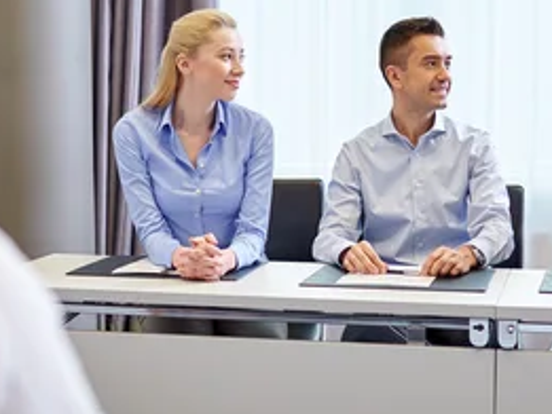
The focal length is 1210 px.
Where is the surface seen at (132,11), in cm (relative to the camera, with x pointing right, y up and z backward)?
(-51, 69, -431)

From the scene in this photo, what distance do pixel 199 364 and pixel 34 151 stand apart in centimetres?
155

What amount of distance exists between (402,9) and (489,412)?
2.08 meters

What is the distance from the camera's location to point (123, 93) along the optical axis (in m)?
4.38

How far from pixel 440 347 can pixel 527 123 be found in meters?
1.80

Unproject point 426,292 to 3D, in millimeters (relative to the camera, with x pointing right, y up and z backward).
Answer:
(325, -185, -2603)

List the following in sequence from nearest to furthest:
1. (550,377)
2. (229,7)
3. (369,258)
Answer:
(550,377) → (369,258) → (229,7)

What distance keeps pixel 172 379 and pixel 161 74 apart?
992mm

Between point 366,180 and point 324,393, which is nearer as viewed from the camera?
point 324,393

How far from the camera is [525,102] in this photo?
4.14m

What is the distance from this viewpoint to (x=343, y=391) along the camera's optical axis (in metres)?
2.57

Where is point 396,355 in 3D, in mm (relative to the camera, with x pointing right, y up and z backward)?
(253, -313, -2530)

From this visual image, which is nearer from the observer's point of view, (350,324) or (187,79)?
(350,324)

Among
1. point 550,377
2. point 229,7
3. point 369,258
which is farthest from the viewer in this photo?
point 229,7

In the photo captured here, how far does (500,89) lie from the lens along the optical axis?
13.6 feet

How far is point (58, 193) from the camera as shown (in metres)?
4.03

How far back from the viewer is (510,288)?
2.65 meters

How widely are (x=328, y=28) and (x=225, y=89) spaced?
1.16 m

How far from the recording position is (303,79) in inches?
172

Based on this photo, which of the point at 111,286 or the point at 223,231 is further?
the point at 223,231

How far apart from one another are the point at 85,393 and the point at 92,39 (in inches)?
153

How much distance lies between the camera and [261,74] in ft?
14.5

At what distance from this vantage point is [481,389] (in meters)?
2.48
